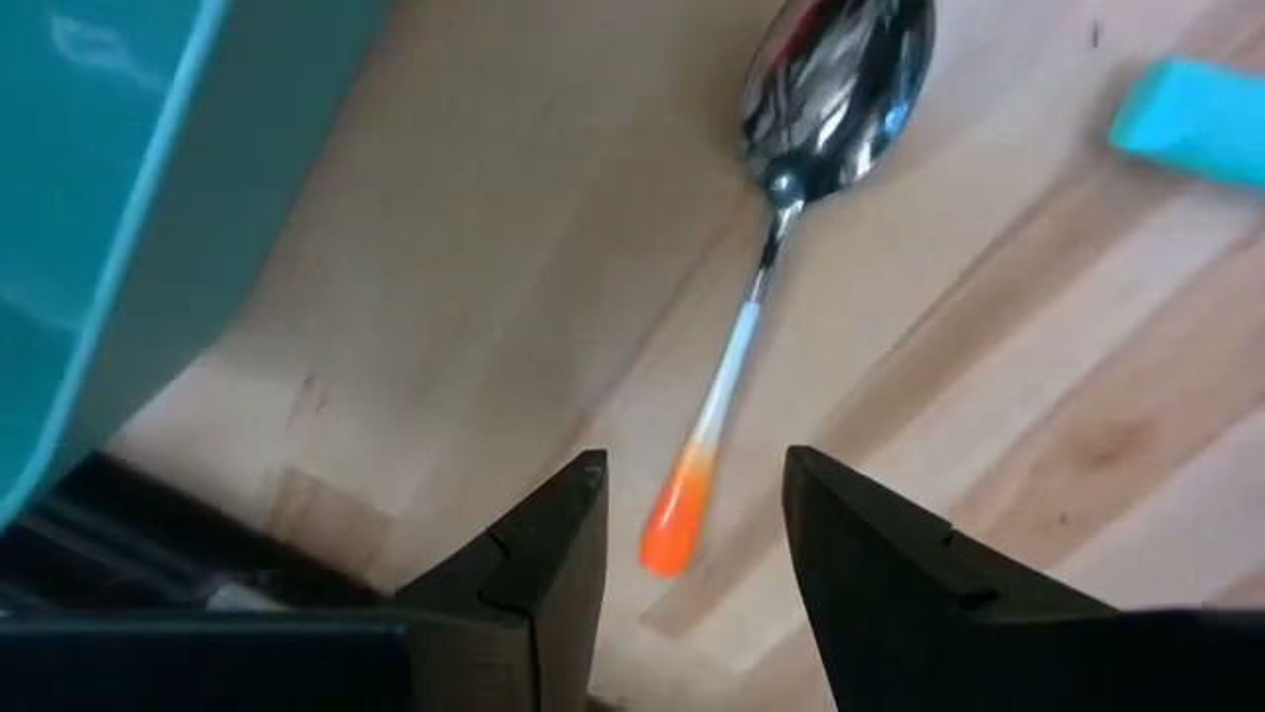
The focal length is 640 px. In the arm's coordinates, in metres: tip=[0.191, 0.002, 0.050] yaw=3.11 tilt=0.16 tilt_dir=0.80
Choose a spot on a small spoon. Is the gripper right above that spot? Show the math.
Small spoon: at (833, 115)
Where the gripper would land: (704, 321)
Offset right in the image: about 0.024 m
Offset up in the image: about 0.052 m
Image right, in the arm's axes = (cos(yaw), sin(yaw)) = (cos(3.11), sin(3.11)) = (-1.000, 0.032)
Image up, in the arm's axes = (-sin(yaw), cos(yaw)) = (-0.032, -1.000)
Move = offset right * image right + offset up * image up = 0.024 * (-1.000, 0.032) + 0.052 * (-0.032, -1.000) = (-0.026, -0.051) m
New position = tip + move = (0.191, 0.002) + (-0.026, -0.051) = (0.165, -0.049) m
Length of the move = sqrt((-0.026)^2 + (-0.051)^2) = 0.057 m
Lined up (within 0.02 m)? 0.057 >= 0.02, so no
